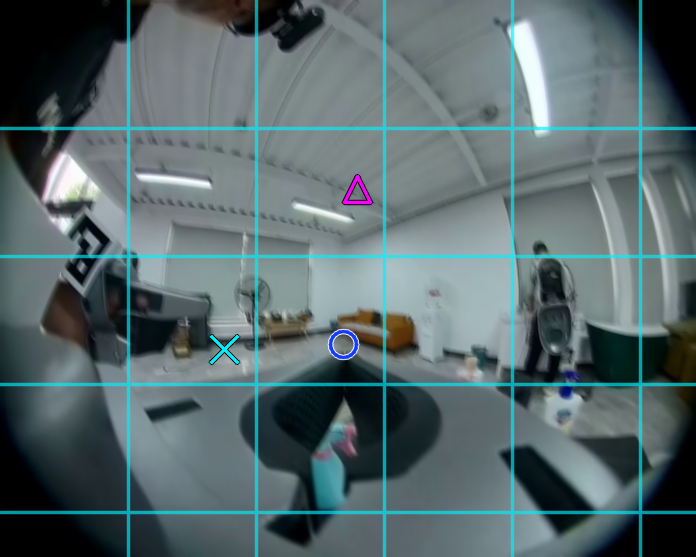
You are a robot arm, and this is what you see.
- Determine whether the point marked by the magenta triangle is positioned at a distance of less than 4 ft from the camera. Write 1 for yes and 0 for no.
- 0
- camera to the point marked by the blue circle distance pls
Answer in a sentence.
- In camera coordinates, the point marked by the blue circle has a depth of 10.5 ft.
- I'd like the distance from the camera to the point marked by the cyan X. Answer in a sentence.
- Judging by eye, the point marked by the cyan X is 7.8 ft from the camera.
